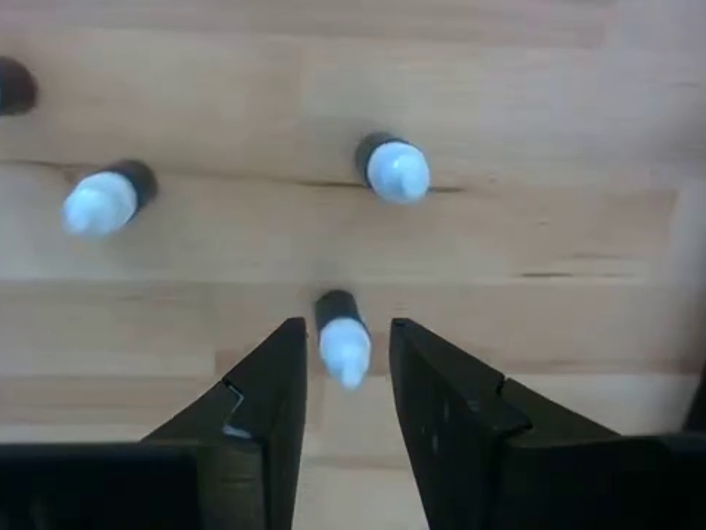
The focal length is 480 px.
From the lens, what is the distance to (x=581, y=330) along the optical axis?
0.217m

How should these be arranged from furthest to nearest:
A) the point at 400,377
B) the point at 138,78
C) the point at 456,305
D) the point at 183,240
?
the point at 456,305, the point at 183,240, the point at 138,78, the point at 400,377

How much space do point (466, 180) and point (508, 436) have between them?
0.444 ft

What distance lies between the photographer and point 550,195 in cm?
19.1

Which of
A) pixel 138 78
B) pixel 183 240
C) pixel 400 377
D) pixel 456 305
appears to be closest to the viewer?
pixel 400 377

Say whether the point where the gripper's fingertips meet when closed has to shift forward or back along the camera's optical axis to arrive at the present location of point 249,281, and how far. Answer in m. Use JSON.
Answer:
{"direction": "forward", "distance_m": 0.078}

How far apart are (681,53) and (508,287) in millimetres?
102

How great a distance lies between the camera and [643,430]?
0.242 metres

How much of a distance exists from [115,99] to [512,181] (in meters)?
0.147

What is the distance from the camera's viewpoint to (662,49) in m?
0.177

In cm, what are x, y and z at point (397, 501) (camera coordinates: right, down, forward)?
(2.2, 11.7, 24.0)

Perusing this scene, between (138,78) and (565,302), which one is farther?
(565,302)

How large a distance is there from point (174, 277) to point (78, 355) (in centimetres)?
5.5

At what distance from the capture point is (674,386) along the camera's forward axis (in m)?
0.234

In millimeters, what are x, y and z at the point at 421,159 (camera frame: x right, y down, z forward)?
(20, -32, 148)

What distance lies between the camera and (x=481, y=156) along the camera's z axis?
0.598ft

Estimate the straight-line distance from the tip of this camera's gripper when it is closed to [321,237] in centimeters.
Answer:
8.2

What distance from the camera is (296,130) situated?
170 mm

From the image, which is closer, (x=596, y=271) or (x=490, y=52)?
(x=490, y=52)

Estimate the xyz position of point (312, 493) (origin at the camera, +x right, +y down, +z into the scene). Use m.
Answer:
(-0.020, 0.111, 0.232)

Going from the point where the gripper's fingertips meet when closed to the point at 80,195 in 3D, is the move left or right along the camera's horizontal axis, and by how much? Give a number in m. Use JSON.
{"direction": "left", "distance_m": 0.079}

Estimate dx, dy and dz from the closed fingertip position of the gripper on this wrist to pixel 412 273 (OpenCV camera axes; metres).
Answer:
(0.022, -0.015, 0.086)

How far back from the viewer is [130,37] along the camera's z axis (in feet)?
0.497

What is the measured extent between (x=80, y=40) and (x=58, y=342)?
0.116m

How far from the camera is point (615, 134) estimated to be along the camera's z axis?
0.186 meters

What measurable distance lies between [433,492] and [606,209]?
15.2 cm
